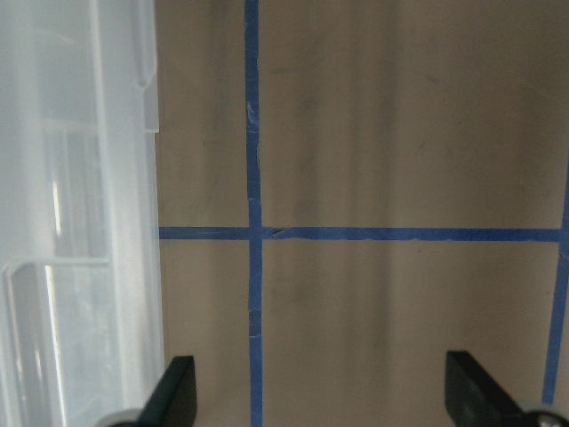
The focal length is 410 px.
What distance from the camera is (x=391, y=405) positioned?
0.340 m

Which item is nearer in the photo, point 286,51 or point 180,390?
point 180,390

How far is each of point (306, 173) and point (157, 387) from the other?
21.2 centimetres

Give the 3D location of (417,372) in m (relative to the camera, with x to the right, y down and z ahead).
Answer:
(0.106, 0.129, 0.335)

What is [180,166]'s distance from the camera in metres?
0.312

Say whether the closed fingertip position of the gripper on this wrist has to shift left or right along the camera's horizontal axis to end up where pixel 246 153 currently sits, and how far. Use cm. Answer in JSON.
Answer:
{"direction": "left", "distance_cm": 4.1}

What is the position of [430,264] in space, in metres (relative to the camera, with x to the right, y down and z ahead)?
(0.112, 0.040, 0.320)

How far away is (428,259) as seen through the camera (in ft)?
1.048

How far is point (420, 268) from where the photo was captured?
12.63 inches

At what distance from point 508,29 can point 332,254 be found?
205mm

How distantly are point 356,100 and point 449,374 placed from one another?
0.212m

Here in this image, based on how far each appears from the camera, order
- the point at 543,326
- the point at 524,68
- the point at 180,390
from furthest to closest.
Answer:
1. the point at 543,326
2. the point at 524,68
3. the point at 180,390

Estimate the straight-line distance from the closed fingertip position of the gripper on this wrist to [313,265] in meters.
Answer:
0.163

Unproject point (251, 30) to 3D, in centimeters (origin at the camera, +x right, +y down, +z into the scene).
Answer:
(-2.5, -13.1, 29.5)

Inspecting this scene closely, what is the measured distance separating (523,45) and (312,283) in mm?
231

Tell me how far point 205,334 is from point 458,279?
0.204 meters

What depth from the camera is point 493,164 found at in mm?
307

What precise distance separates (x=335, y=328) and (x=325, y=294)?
0.029 m

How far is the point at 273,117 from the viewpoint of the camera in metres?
0.305

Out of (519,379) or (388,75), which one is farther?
(519,379)

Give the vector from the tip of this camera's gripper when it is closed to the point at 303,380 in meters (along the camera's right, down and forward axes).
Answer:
(0.002, 0.079, 0.178)

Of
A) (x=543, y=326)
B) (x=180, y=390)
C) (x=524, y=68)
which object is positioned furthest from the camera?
(x=543, y=326)

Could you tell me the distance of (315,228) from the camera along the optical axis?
1.042ft

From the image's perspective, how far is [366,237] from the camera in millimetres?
318

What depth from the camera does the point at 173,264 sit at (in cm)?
32.5

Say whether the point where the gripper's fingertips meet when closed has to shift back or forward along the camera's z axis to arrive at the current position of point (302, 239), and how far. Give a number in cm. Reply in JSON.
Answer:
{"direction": "forward", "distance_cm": 15.9}

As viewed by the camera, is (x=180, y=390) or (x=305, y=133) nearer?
(x=180, y=390)
